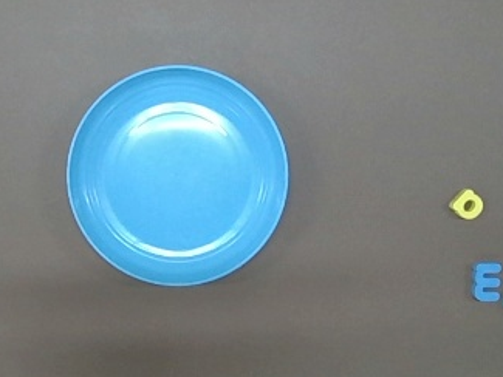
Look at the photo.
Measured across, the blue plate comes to 7.8 in.
